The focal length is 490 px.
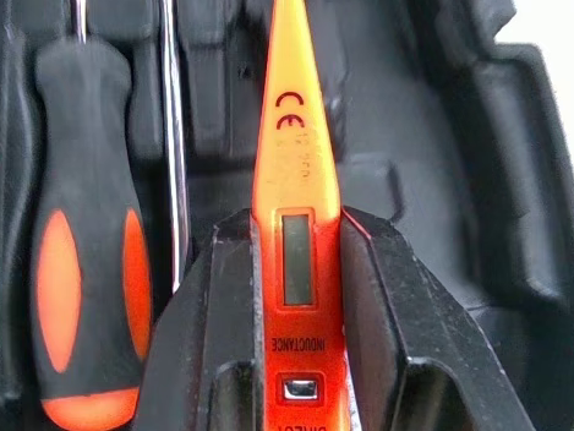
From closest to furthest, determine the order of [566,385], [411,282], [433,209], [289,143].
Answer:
[411,282] → [289,143] → [566,385] → [433,209]

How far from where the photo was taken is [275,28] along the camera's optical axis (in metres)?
0.10

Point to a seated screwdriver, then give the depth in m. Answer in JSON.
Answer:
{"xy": [87, 309], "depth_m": 0.095}

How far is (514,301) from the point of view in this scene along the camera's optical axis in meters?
0.13

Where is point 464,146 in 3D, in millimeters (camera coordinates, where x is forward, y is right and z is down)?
(141, 51, -20)

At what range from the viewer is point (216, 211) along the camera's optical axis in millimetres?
123

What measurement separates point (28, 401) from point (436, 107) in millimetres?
130

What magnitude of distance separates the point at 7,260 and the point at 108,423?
40 millimetres

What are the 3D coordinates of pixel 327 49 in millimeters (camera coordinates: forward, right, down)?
(126, 10, -43)

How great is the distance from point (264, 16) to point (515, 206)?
0.267 feet

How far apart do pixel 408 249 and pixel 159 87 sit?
77 millimetres

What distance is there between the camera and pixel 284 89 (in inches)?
3.76

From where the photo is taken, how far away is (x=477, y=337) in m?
0.07

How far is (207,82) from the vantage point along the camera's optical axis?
122 mm

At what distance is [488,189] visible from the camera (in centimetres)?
13.5

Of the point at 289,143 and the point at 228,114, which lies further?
the point at 228,114

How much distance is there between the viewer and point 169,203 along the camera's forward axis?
0.12 m

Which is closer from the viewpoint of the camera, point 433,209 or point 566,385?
point 566,385
